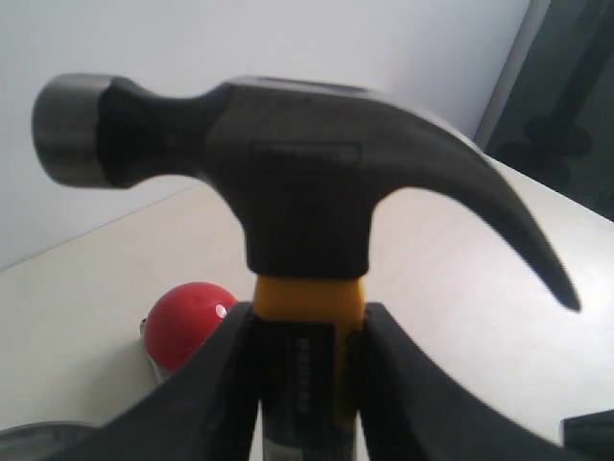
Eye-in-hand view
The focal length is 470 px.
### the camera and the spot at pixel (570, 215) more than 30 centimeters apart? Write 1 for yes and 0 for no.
1

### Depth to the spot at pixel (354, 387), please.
10.6 centimeters

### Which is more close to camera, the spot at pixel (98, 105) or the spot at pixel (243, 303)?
The spot at pixel (98, 105)

